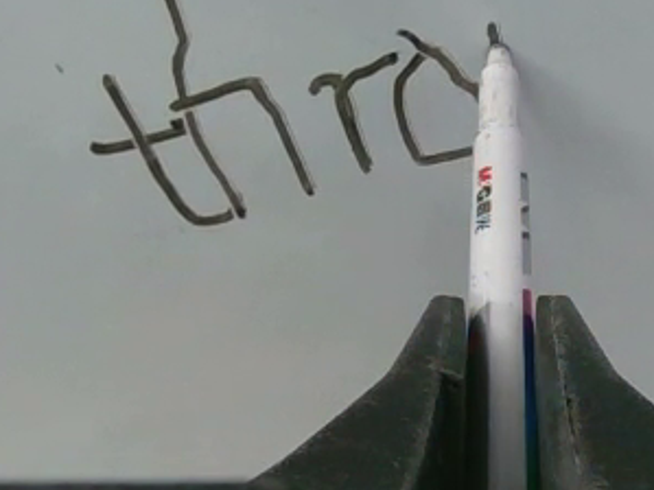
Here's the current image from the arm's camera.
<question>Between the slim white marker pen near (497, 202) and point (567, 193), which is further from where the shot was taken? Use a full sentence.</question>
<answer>From the camera's viewpoint, the farther of point (567, 193) and the slim white marker pen near (497, 202) is point (567, 193).</answer>
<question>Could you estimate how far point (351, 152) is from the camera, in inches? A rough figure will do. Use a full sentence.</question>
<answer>Point (351, 152) appears at a camera distance of 8 inches.</answer>
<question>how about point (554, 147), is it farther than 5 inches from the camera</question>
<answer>yes</answer>
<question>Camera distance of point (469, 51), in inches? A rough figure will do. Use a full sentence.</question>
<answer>From where the picture was taken, point (469, 51) is about 8 inches away.</answer>
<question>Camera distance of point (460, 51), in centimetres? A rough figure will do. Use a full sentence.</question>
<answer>The estimated depth of point (460, 51) from the camera is 20 centimetres.</answer>
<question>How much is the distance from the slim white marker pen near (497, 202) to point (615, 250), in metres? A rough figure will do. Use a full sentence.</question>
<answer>The distance of the slim white marker pen near (497, 202) from point (615, 250) is about 0.09 metres.</answer>
